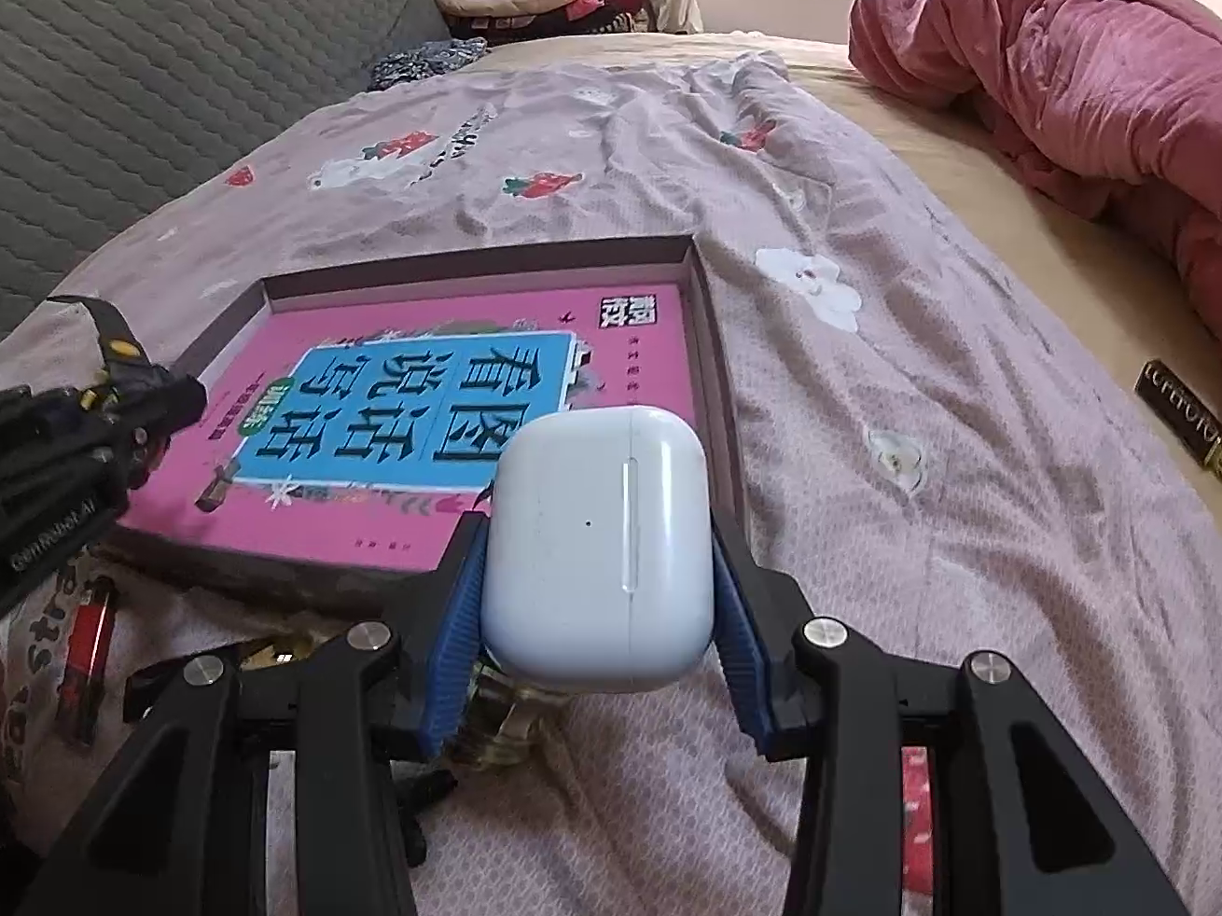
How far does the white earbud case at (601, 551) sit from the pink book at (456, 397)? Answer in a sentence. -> The segment joining the pink book and the white earbud case has a length of 0.185 m.
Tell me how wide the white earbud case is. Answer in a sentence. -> A gripper closing on the white earbud case needs an opening of about 0.041 m.
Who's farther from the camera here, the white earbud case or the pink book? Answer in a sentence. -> Of the white earbud case and the pink book, the one farther from the camera is the pink book.
